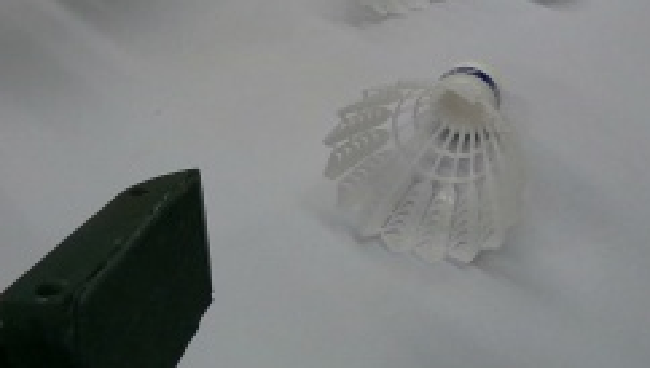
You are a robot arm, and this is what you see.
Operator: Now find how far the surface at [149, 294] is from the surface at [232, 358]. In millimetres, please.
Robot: About 107 mm
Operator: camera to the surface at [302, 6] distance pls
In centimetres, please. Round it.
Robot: About 31 cm
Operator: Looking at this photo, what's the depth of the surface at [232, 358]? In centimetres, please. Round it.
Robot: About 18 cm
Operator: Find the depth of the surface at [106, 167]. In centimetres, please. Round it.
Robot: About 25 cm
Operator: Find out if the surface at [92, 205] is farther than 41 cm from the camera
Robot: No
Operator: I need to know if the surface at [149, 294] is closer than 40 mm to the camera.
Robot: No
